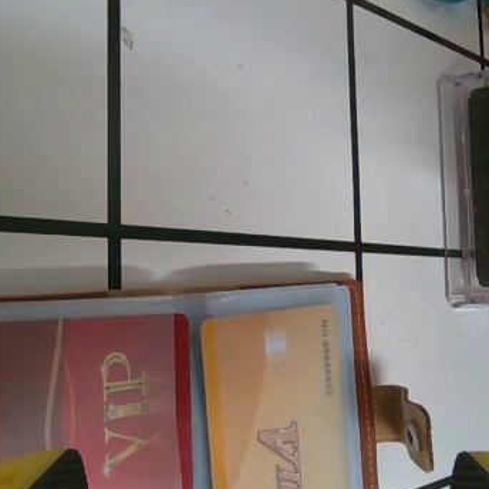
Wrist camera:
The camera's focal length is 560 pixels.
The gripper is, relative to the red credit card near (94, 385) in this image, on the right.
The side of the image the tan credit card near (277, 402) must move toward to reach the wallet is the right.
Pushing the wallet to the red credit card near (94, 385) moves it, in depth from the camera, closer
